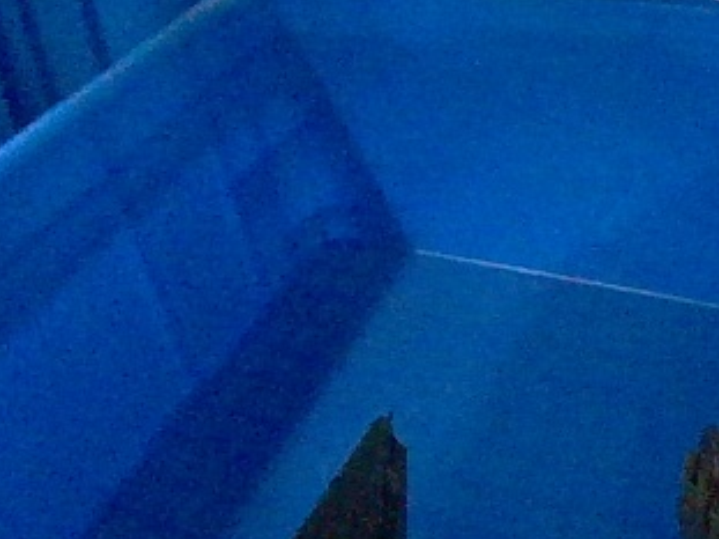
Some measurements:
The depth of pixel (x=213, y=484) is 425 mm.
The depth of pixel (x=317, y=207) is 520 mm.
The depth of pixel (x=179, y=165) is 423 mm.
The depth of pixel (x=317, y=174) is 508 mm.
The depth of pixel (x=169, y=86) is 411 mm.
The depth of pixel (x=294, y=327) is 496 mm.
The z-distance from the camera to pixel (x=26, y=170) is 350 mm.
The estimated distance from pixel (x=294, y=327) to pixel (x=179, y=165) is 116 mm.
